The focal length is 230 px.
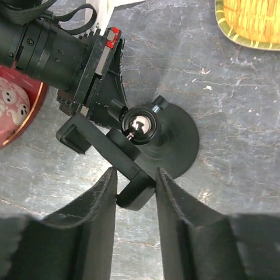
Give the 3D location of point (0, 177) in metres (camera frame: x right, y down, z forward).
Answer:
(-0.225, 0.061, 0.365)

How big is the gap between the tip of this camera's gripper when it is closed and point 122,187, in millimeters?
187

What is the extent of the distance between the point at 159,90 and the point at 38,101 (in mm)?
182

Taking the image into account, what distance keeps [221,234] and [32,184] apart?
1.207 feet

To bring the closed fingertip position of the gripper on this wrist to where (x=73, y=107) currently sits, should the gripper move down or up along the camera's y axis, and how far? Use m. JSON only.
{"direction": "up", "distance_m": 0.053}

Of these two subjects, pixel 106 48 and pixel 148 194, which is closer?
pixel 148 194

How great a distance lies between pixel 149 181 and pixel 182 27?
28.4cm

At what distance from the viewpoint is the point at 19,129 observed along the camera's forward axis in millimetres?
337

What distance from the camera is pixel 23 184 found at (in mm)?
357

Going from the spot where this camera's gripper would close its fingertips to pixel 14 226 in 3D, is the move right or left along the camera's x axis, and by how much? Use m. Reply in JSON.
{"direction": "left", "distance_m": 0.017}

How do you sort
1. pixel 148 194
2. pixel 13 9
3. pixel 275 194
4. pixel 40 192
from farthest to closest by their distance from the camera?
pixel 40 192
pixel 275 194
pixel 13 9
pixel 148 194

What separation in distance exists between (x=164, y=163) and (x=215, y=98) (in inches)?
4.57

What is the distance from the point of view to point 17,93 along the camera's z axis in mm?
330

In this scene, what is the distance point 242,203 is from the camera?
0.30 meters

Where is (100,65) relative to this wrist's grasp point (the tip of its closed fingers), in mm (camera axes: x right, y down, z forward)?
(-38, -95, 79)

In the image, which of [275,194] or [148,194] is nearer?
[148,194]

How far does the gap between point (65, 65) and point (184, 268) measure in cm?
20.8

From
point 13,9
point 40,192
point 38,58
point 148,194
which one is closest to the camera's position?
point 148,194

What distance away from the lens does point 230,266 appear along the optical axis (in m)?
0.04

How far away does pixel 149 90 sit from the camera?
1.102 ft

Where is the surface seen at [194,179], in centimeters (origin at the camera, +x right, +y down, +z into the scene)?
(7.6, 5.4, 31.4)

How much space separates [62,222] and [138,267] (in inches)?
11.55

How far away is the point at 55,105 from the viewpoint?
14.14 inches

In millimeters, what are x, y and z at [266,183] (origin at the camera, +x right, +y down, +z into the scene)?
(167, 57, 299)

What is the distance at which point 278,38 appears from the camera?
291 mm

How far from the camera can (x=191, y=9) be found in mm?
336

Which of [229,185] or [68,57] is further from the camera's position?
[229,185]
